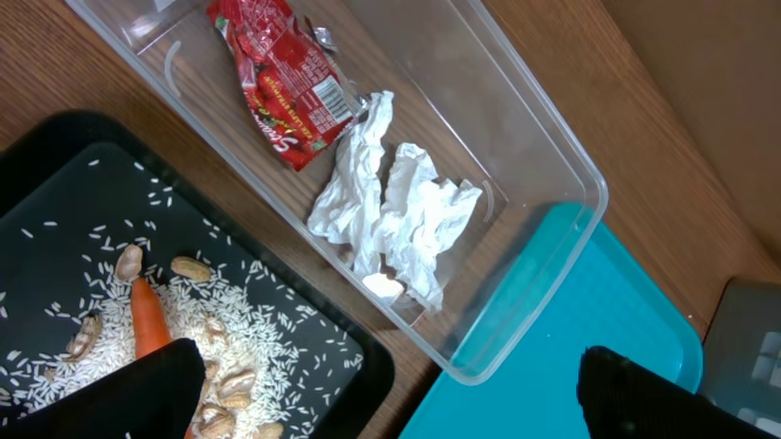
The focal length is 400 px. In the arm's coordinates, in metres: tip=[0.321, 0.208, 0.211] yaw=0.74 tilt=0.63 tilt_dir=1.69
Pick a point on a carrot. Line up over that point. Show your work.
Carrot: at (153, 337)
Spot straight below the gripper: (275, 276)
Offset right in the picture ≈ -0.075 m
Offset up in the picture ≈ -0.033 m
Picture right, in the arm's axes = (cos(yaw), sin(yaw)) = (cos(0.74), sin(0.74)) = (0.738, 0.674)
Picture up, in the arm's axes = (-sin(yaw), cos(yaw)) = (-0.674, 0.738)
Move = offset right · picture right + offset up · picture up = -0.075 · (0.738, 0.674) + (-0.033) · (-0.674, 0.738) = (-0.033, -0.075) m
Goal = tip + move = (0.321, 0.208) + (-0.033, -0.075) = (0.288, 0.133) m
Length of the move = √((-0.033)² + (-0.075)²) = 0.082 m
Lined up already (within 0.02 m)? 0.082 ≥ 0.02, so no
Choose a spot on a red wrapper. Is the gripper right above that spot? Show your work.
Red wrapper: at (299, 103)
Spot straight below the gripper: (275, 276)
Offset right in the picture ≈ 0.010 m
Offset up in the picture ≈ 0.125 m
Picture right, in the arm's axes = (cos(yaw), sin(yaw)) = (cos(0.74), sin(0.74)) = (0.738, 0.674)
Picture up, in the arm's axes = (-sin(yaw), cos(yaw)) = (-0.674, 0.738)
Move = offset right · picture right + offset up · picture up = 0.010 · (0.738, 0.674) + 0.125 · (-0.674, 0.738) = (-0.077, 0.099) m
Goal = tip + move = (0.321, 0.208) + (-0.077, 0.099) = (0.244, 0.307) m
Length of the move = √((-0.077)² + 0.099²) = 0.125 m
Lined up (within 0.02 m)? 0.125 ≥ 0.02, so no
